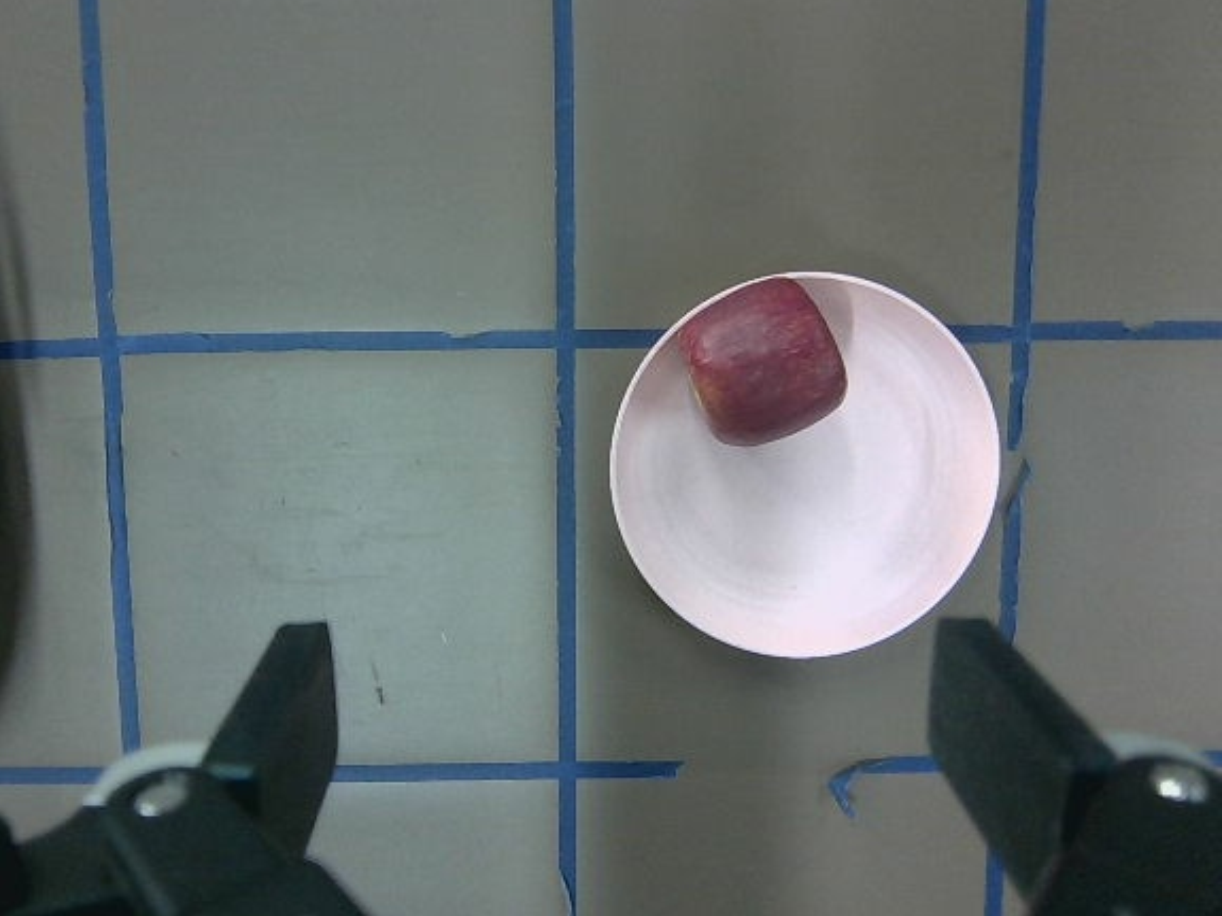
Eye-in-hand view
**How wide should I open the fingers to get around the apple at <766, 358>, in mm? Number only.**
68

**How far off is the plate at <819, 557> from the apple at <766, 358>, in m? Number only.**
0.139

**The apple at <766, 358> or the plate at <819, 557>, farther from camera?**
plate

